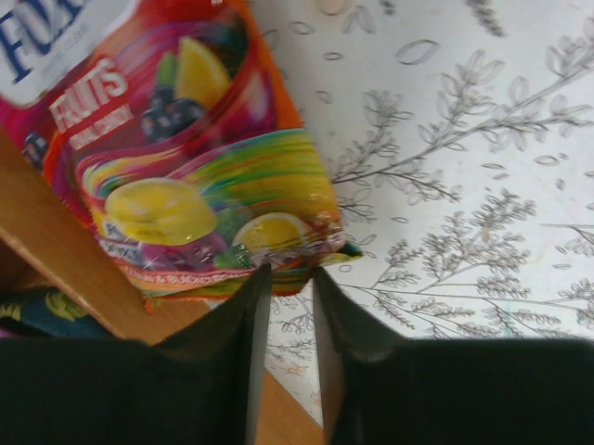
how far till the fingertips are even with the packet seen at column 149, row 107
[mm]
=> 17 mm.
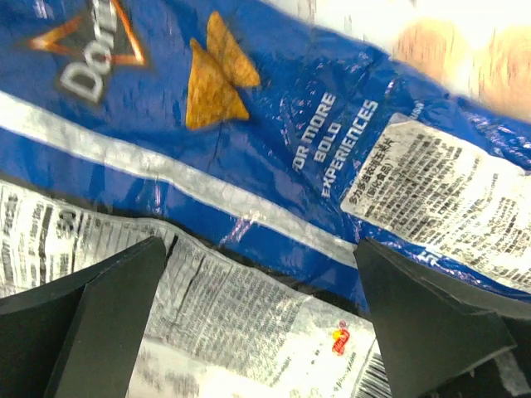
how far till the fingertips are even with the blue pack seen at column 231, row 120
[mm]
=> 33 mm.
